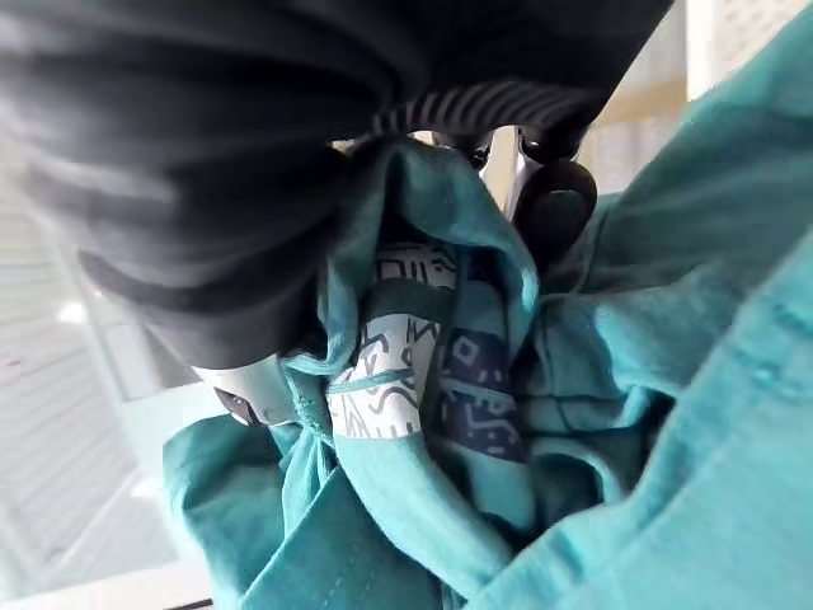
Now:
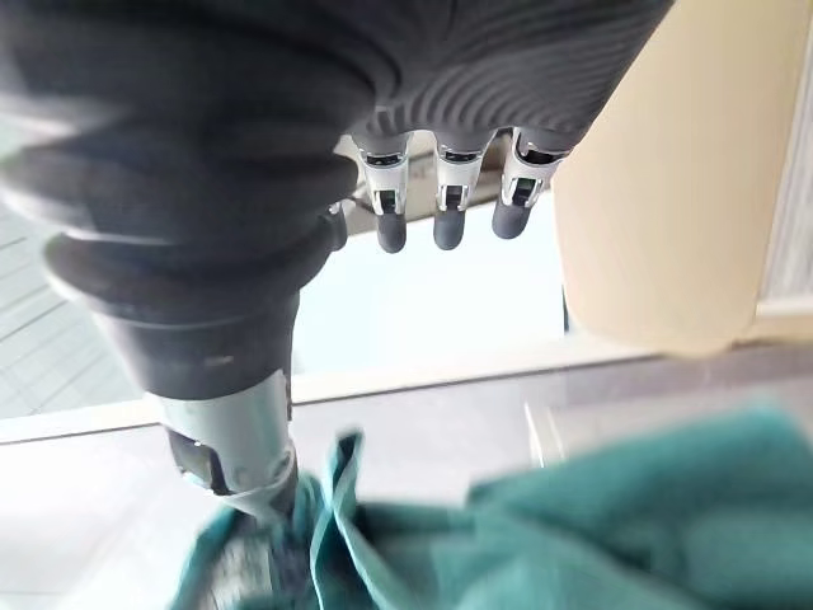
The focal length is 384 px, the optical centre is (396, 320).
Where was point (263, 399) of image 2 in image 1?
on the gripper
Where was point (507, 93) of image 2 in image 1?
on the gripper
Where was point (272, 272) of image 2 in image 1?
on the gripper
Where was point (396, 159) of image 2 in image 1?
moved
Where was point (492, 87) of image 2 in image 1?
on the gripper
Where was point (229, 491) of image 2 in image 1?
on the gripper
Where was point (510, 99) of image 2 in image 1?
on the gripper
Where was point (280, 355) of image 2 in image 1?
on the gripper
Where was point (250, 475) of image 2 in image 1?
on the gripper
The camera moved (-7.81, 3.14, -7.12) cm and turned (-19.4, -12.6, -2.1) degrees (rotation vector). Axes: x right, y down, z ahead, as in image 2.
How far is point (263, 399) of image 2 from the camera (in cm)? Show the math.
In image 1: it moves with the camera, so can't triangulate
Depth by eye ≈ 7.6 cm
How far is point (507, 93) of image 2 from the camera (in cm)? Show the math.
In image 1: it moves with the camera, so can't triangulate
Depth by eye ≈ 7.1 cm
